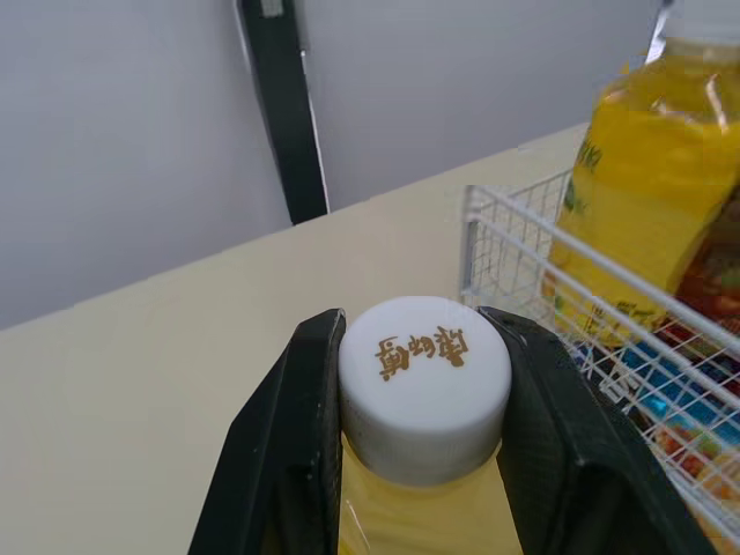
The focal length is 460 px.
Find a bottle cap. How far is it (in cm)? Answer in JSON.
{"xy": [424, 364], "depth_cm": 7.7}
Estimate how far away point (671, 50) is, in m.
0.166
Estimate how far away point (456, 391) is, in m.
0.073
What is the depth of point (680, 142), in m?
0.167
